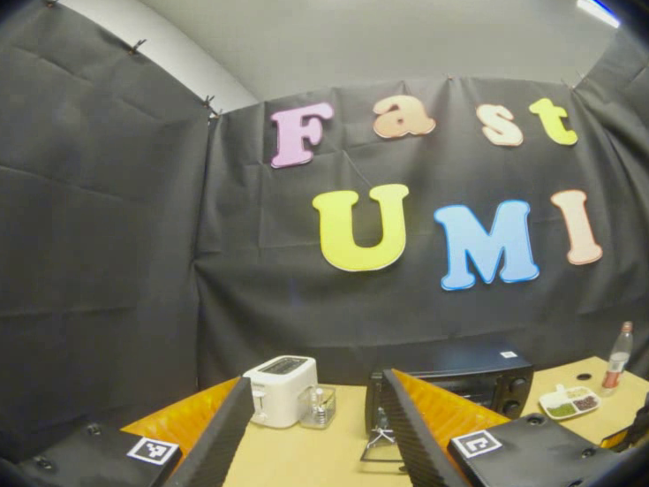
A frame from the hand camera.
Between the spot at <421, 129> and the spot at <477, 338>, the greater distance from the camera belongs to the spot at <421, 129>.
Between the spot at <392, 389> and the spot at <177, 323>, the one more in the foreground is the spot at <392, 389>.
The scene depth at the spot at <198, 325> is 1028 millimeters.
The spot at <359, 171> and the spot at <421, 129> sit about 345 millimeters from each other.
In camera coordinates, the spot at <489, 119> has a depth of 962 millimeters.
The range from the camera to the spot at <359, 171> is 1067 millimeters.
